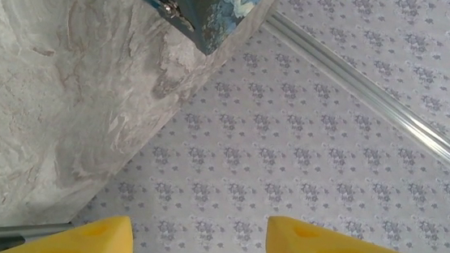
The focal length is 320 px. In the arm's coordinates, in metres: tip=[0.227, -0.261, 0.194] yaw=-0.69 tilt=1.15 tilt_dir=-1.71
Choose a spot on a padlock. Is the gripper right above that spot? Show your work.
Padlock: at (166, 5)
Spot straight below the gripper: above the picture
Gap right in the picture ≈ 0.112 m
Gap up in the picture ≈ -0.154 m
Picture right, in the arm's axes = (cos(yaw), sin(yaw)) = (cos(-0.69), sin(-0.69)) = (0.771, -0.637)
Picture up, in the arm's axes = (-sin(yaw), cos(yaw)) = (0.637, 0.771)
Move = gap right · picture right + gap up · picture up = 0.112 · (0.771, -0.637) + (-0.154) · (0.637, 0.771) = (-0.012, -0.190) m
Goal = tip + move = (0.227, -0.261) + (-0.012, -0.190) = (0.215, -0.451) m
Length of the move = √((-0.012)² + (-0.190)²) = 0.190 m
Lined up (within 0.02 m)? 0.190 ≥ 0.02, so no
